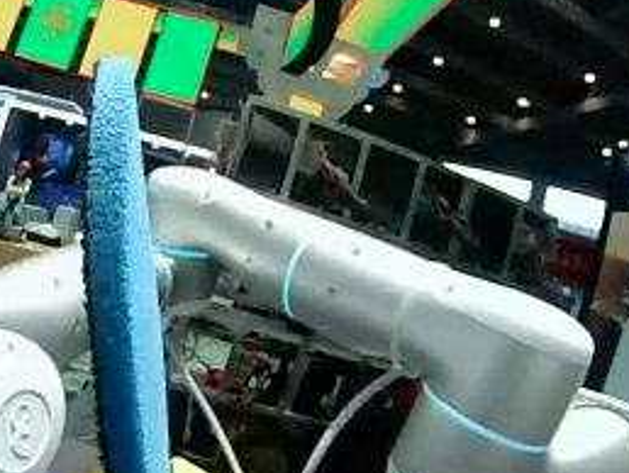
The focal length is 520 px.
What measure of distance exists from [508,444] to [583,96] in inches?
327.91

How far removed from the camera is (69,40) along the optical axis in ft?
20.746

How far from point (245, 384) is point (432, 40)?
20.829ft

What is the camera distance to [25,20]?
238.93 inches

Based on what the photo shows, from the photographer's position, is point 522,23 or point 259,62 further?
point 259,62

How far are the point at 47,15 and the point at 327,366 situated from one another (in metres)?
6.480

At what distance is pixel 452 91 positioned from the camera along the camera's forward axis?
7.897 meters

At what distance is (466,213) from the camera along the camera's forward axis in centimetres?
250.9

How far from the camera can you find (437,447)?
0.353 meters

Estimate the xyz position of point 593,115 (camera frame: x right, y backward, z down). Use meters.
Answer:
(4.397, -6.949, -1.834)

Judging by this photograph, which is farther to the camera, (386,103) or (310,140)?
(386,103)

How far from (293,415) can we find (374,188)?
3.701 feet

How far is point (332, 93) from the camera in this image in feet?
24.459

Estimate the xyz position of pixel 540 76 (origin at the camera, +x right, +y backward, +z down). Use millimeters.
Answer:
(3580, -7137, -2401)

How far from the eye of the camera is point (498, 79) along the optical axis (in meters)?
7.504

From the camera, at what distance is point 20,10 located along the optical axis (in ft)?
19.495

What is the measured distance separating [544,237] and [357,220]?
3.591ft

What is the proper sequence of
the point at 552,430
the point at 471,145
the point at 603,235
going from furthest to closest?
the point at 471,145 → the point at 603,235 → the point at 552,430

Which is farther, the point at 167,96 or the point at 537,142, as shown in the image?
the point at 537,142

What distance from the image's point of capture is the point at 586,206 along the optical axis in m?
6.907

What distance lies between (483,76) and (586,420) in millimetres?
8025

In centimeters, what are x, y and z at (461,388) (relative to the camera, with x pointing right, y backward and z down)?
(11.0, -35.0, 10.4)

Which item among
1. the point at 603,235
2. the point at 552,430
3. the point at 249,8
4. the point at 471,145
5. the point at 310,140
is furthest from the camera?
the point at 471,145
